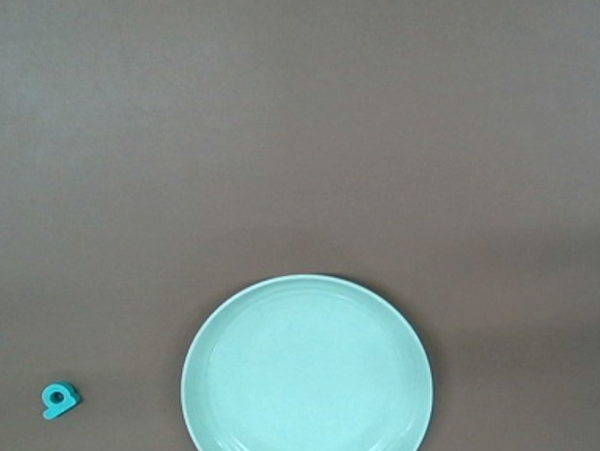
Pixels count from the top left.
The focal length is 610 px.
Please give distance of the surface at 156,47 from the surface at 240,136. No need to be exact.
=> 9 centimeters
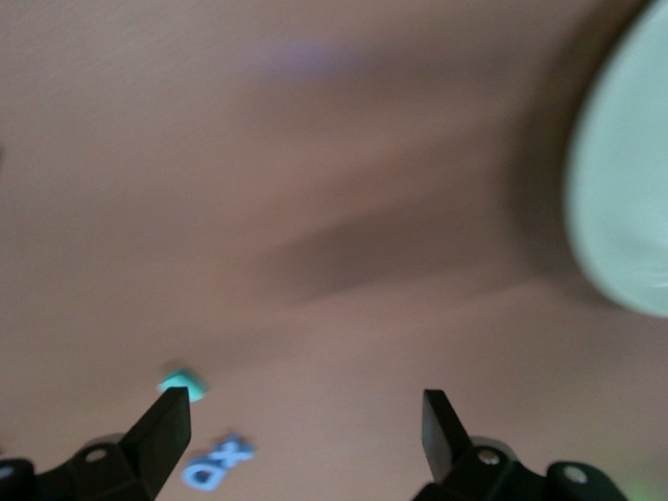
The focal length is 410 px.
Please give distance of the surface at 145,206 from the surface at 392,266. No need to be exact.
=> 14 centimeters
